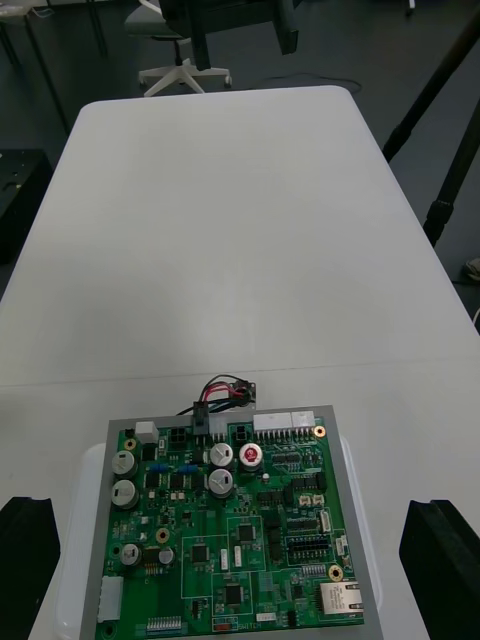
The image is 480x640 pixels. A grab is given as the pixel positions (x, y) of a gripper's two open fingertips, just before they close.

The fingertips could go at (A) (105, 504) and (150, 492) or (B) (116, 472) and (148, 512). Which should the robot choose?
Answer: A

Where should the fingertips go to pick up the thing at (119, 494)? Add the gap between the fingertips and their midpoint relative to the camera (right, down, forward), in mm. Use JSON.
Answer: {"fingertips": [[90, 516], [162, 475]], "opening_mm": 59, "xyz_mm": [-81, 133, 298]}

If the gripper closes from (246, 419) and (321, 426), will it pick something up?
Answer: Yes

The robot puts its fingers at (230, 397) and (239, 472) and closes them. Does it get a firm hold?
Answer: No

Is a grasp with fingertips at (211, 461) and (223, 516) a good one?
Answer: Yes

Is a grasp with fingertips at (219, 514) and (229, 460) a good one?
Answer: Yes

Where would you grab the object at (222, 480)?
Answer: [[211, 516], [231, 457]]

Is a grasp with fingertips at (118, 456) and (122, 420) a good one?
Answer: No

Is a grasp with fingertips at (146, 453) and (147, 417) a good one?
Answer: Yes

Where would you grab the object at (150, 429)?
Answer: [[116, 433], [181, 439]]

